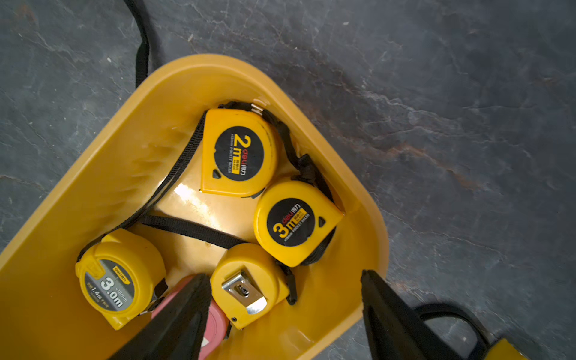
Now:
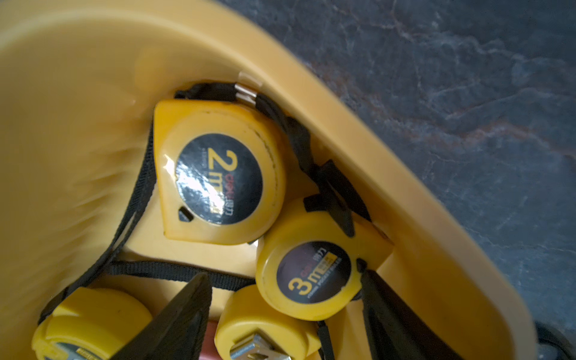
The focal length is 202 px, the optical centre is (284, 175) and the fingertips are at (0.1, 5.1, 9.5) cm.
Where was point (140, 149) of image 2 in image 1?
[188, 135]
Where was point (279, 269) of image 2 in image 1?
[269, 214]
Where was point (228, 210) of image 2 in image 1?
[242, 171]
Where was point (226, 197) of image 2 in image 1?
[242, 163]
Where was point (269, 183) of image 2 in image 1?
[267, 155]
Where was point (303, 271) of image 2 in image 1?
[284, 219]
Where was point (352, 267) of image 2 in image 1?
[315, 222]
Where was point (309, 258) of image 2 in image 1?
[289, 209]
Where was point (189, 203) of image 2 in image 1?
[219, 167]
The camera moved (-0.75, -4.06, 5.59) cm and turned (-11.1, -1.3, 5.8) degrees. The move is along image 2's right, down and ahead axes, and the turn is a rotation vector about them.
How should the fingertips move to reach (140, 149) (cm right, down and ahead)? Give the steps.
Same point in image 1: (188, 135)
Lens distortion: small
With the camera's turn undone = (188, 135) rotated by (11.1, 1.3, -5.8) degrees = (183, 103)
Parallax in y = 103 - 149 = -46 px
Pixels from centre = 103 - 175 = -72 px
Depth = (focal length · move down - pixels from centre · move ahead) / parallax = (202 · (-4.06) - (-72) · 5.59) / (-46) = (-820.12 - (-402.48)) / (-46) = -417.64 / (-46) = 9.1 cm
Right of the camera = (x - centre x) · depth / focal length = (140 - 284) · 9.1 / 202 = -6.5 cm
Down from the camera = (y - centre y) · depth / focal length = (149 - 175) · 9.1 / 202 = -1.2 cm
From the fingertips = (right, down, depth) - fingertips = (-6.5, -1.2, 9.1) - (0.1, 5.1, 9.5) = (-6.6, -6.3, -0.4) cm
Between the fingers? no
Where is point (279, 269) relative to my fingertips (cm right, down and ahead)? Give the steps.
Same point in image 1: (269, 214)
Lens distortion: small
With the camera's turn undone = (269, 214) rotated by (11.1, 1.3, -5.8) degrees = (276, 175)
Parallax in y = 175 - 269 = -94 px
Pixels from centre = 175 - 175 = 0 px
Depth = (focal length · move down - pixels from centre · move ahead) / parallax = (202 · (-4.06) - 0 · 5.59) / (-94) = (-820.12 - 0) / (-94) = -820.12 / (-94) = 8.7 cm
Right of the camera ≈ -0.2 cm
Down from the camera ≈ 3.8 cm
From the fingertips = (right, down, depth) - fingertips = (-0.2, 3.8, 8.7) - (0.1, 5.1, 9.5) = (-0.3, -1.3, -0.8) cm
Between the fingers? maybe
